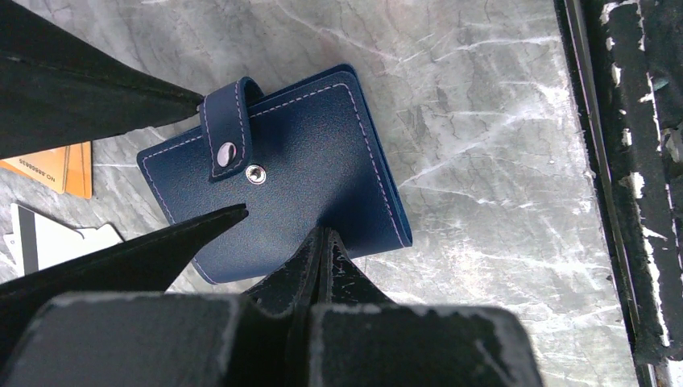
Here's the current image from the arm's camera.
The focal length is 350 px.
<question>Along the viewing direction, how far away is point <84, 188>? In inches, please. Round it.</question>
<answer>8 in</answer>
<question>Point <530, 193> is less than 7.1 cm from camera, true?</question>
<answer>Nope</answer>
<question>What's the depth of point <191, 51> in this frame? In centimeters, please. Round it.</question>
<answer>15 cm</answer>
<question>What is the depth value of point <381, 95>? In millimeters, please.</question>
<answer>138 mm</answer>
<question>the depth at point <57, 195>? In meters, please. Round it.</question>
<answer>0.21 m</answer>
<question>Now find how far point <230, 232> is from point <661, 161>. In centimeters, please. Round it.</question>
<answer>17 cm</answer>
